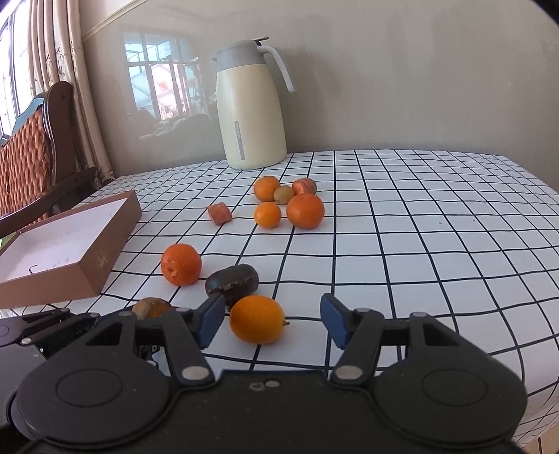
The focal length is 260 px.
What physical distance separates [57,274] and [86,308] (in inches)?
1.98

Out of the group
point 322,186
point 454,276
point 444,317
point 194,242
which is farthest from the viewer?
point 322,186

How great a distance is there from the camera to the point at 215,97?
574mm

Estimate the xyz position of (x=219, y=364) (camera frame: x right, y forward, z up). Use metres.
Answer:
(-0.036, 0.156, -0.084)

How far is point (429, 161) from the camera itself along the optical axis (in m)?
0.439

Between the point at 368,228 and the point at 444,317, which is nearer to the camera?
the point at 444,317

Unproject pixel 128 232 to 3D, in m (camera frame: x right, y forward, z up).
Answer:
(-0.213, 0.339, 0.008)

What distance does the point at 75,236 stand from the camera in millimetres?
367

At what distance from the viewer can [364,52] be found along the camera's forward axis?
0.446 meters

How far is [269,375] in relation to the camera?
57 millimetres

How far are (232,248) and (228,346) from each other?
126 millimetres

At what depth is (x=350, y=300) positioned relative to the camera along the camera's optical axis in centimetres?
18.9

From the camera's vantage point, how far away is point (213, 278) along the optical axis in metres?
0.195

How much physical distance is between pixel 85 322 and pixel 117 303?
0.278 ft

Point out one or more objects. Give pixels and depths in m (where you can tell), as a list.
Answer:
- wooden chair [35, 157]
- small orange [257, 319]: 0.156 m
- dark brown fruit [232, 279]: 0.187 m

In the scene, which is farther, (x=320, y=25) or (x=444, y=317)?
(x=320, y=25)

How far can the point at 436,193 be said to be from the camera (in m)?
0.319

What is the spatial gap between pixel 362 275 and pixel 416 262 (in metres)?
0.055
